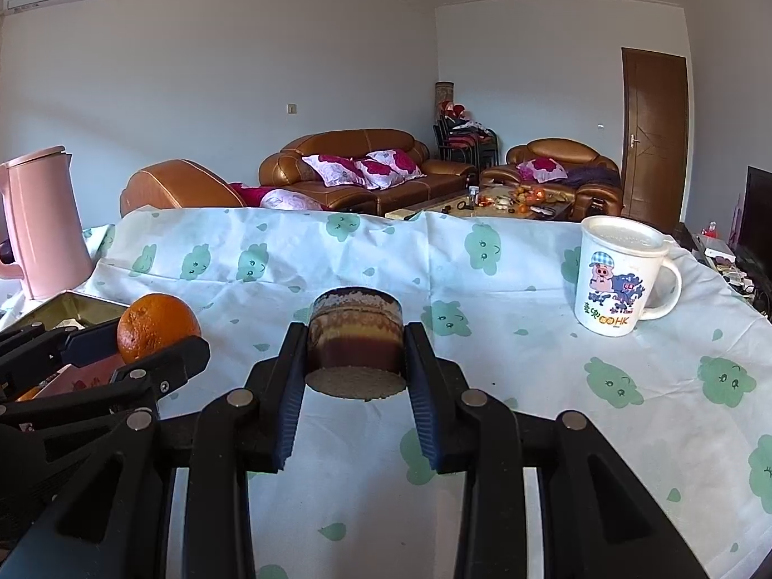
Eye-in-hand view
Counting sideways only, which of the cartoon mug or the brown layered cake sits farther from the right side of the frame? Answer in JSON.
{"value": "the brown layered cake"}
When shrinking the frame from the left edge only, which survives the crop longest, the cartoon mug or the brown layered cake? Answer in JSON.
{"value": "the cartoon mug"}
A laser rangefinder at the camera fires one pulse that strikes both the cartoon mug and the brown layered cake. Does the reflection off the cartoon mug come back later? Answer in JSON.
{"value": "yes"}
In a camera frame with z pointing forward, is the z-offset from the cartoon mug to the brown layered cake positive or negative? Answer in JSON.
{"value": "negative"}
Suppose a haze effect is added that grows stronger toward the top of the picture; which of the brown layered cake or the cartoon mug looks hazier? Answer in JSON.
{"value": "the cartoon mug"}
